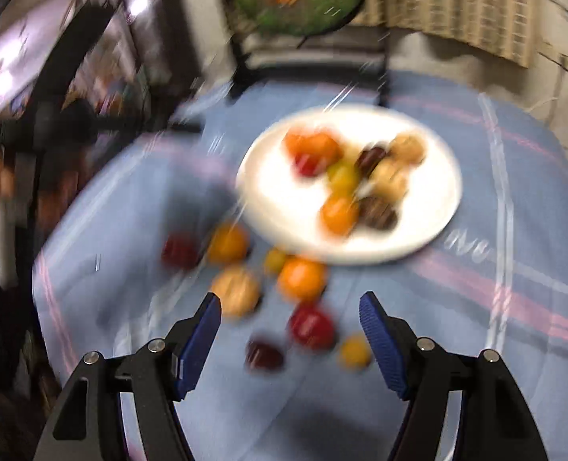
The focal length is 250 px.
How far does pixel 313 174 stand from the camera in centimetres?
27.9

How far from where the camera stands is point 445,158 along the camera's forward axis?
0.241 m

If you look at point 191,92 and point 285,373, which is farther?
point 191,92

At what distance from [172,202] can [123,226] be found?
0.097 metres

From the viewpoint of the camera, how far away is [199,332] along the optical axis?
0.087 metres

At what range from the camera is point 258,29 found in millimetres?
396

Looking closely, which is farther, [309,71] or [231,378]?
[309,71]

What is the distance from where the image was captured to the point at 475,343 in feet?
0.481

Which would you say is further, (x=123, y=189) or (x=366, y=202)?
(x=123, y=189)

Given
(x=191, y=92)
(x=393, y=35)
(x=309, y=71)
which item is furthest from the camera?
(x=191, y=92)

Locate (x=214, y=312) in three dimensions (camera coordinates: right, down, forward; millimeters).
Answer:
(-33, 38, 106)

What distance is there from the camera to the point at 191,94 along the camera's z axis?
1316 mm

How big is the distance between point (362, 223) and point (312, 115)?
0.204 metres

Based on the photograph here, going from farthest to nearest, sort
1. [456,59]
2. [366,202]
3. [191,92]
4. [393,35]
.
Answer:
[191,92] → [393,35] → [456,59] → [366,202]

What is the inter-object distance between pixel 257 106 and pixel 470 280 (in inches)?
18.67

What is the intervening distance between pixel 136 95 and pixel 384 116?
7.068ft

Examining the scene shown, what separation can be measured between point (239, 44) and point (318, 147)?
43.6 centimetres

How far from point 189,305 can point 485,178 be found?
394 mm

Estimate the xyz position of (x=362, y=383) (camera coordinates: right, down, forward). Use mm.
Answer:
(61, 121, 158)

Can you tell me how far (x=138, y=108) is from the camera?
1687mm

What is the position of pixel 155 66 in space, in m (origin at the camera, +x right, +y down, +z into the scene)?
(-0.928, -1.171, 1.269)

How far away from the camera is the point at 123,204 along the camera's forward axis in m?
0.355

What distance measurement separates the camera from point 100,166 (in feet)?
4.880
